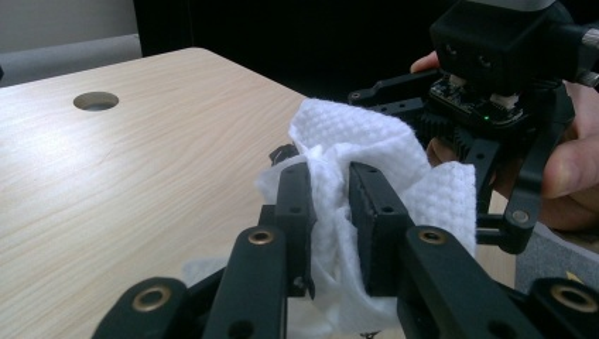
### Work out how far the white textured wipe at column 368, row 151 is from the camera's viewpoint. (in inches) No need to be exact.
4 inches

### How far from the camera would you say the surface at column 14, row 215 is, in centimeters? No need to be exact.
25 centimeters

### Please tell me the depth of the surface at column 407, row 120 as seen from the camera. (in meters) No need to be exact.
0.17 meters

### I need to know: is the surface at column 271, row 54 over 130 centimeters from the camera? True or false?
false

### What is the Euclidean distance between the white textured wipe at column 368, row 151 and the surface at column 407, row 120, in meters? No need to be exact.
0.08 meters

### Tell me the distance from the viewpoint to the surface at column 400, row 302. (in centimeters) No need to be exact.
7 centimeters

